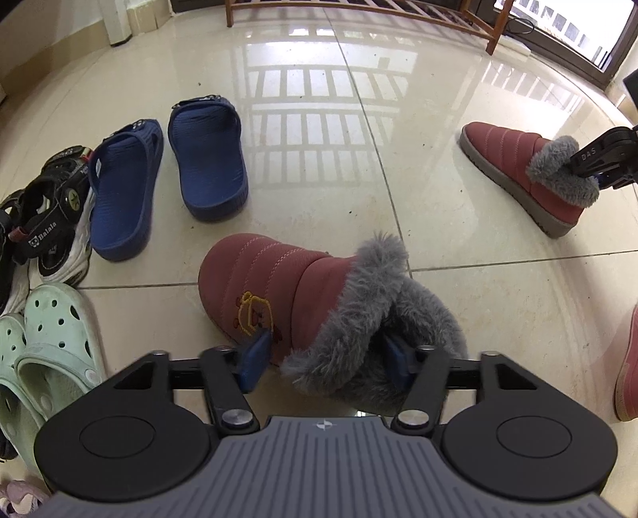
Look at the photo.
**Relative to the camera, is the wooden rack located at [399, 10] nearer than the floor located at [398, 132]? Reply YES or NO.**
NO.

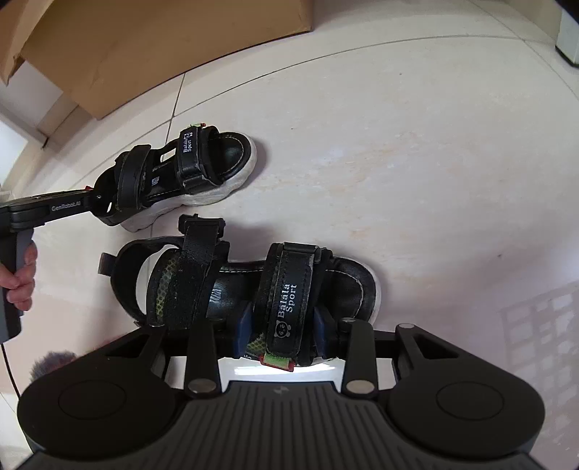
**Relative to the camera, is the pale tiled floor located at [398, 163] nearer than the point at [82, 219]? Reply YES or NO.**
YES.

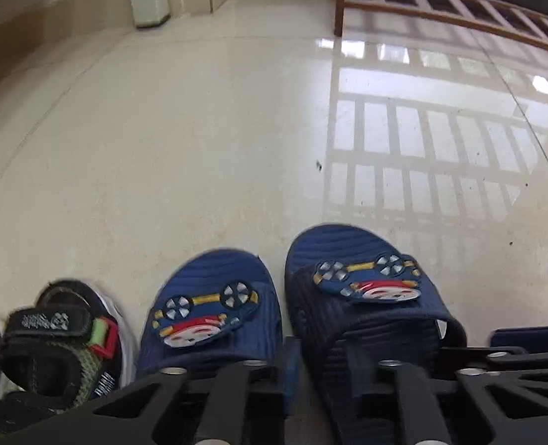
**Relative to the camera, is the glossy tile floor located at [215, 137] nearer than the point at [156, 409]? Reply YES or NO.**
NO.

